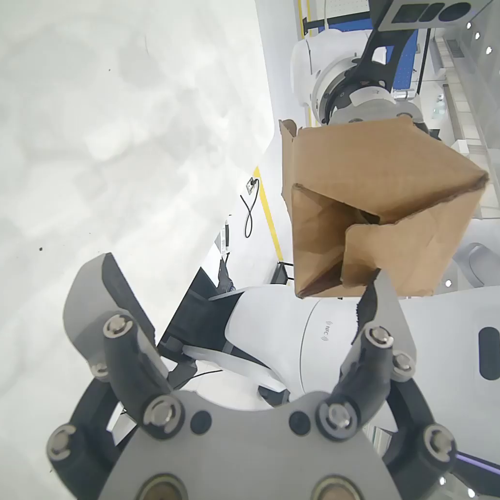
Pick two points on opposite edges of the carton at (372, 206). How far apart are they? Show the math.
Physical size ≈ 8.4 cm
Edge pixels: (287, 209), (478, 204)
Size in pixels = √((478 − 287)² + (209 − 204)²) = 191 px
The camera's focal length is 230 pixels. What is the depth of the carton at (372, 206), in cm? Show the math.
Depth = focal length × physical size / size in pixels = 230 × 8.4 / 191 = 10.1 cm
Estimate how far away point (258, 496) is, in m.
0.045
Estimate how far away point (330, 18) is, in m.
2.031
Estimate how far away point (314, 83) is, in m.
0.238
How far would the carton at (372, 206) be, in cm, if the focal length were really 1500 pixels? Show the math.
Depth = focal length × physical size / size in pixels = 1500 × 8.4 / 191 = 66.0 cm
